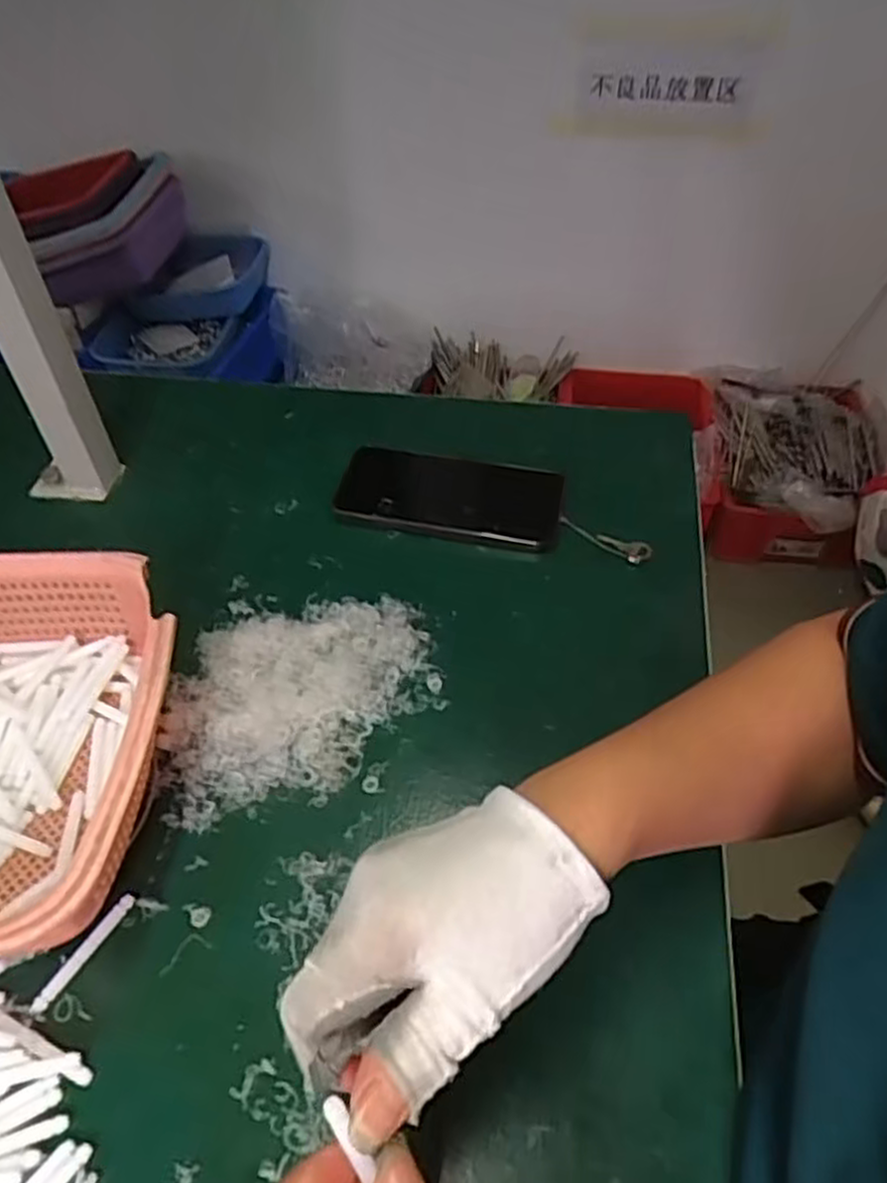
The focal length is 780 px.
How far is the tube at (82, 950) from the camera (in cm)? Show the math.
Edges: (132, 895), (30, 1016)
Physical size across the view: about 7.5 cm
Size in pixels = sqrt((132 - 30)^2 + (1016 - 895)^2) = 158 px
Depth = focal length * physical size / size in pixels = 780 * 7.5 / 158 = 37.0 cm
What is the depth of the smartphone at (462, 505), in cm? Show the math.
Edges: (340, 480), (560, 514)
Physical size across the view: about 16.2 cm
Size in pixels = sqrt((560 - 340)^2 + (514 - 480)^2) = 223 px
Depth = focal length * physical size / size in pixels = 780 * 16.2 / 223 = 56.7 cm
